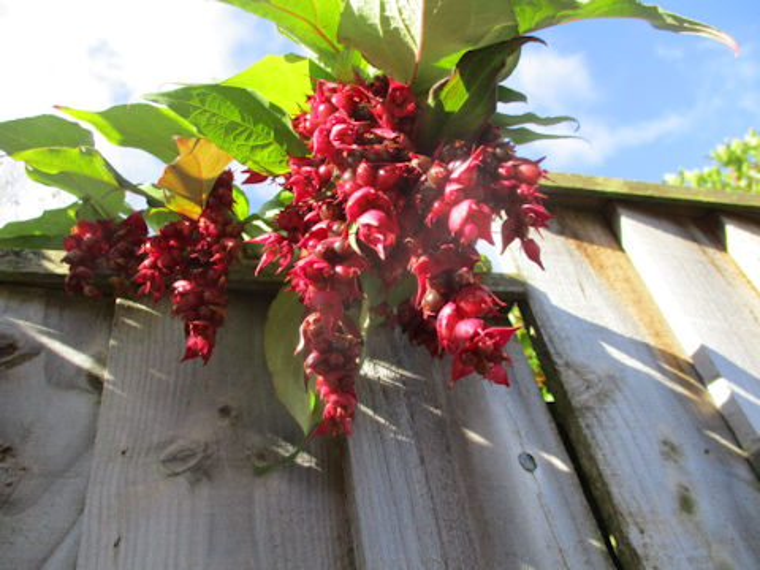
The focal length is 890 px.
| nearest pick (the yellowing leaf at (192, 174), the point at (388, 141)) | The point at (388, 141). |
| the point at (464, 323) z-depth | 36.8 cm. |
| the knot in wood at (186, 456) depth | 44.4 cm. |
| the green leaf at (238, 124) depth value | 45.9 cm. |
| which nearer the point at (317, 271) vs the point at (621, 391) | The point at (317, 271). |
